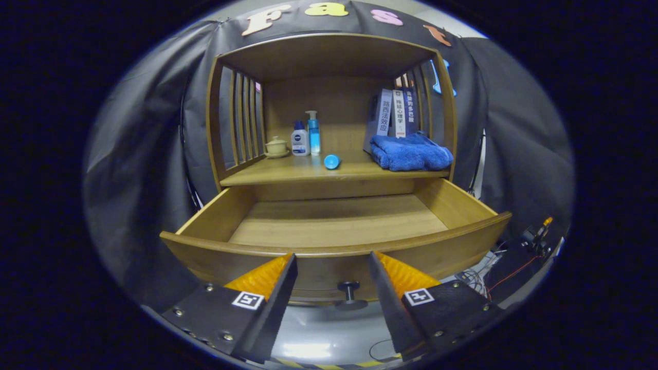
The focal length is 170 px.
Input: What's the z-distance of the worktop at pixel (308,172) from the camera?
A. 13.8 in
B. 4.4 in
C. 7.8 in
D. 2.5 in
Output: A.
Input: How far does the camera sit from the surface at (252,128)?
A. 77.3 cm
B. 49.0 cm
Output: B.
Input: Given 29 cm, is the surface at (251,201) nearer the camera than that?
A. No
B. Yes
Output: A.
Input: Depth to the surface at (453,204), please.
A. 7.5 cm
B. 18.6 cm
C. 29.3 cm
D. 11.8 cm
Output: C.
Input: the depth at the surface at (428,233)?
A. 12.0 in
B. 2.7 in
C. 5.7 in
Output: A.
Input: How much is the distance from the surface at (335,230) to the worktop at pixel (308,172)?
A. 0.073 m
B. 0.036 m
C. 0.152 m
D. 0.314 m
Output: C.
